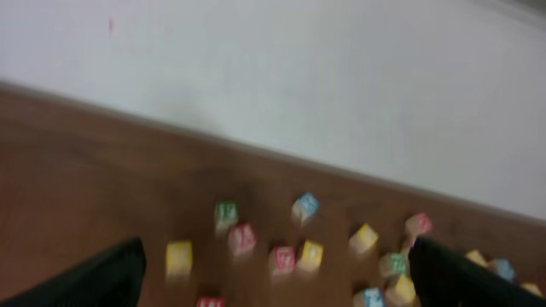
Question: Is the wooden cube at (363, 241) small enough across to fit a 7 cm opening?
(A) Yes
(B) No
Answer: A

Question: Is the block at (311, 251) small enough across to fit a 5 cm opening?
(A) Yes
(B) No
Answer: A

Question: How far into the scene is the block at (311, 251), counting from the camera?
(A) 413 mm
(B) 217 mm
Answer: A

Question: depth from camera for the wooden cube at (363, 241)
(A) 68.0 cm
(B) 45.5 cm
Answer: B

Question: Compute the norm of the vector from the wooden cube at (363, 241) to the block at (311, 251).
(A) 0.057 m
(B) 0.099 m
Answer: B

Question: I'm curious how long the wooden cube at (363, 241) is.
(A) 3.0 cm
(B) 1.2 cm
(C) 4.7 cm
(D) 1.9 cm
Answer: C

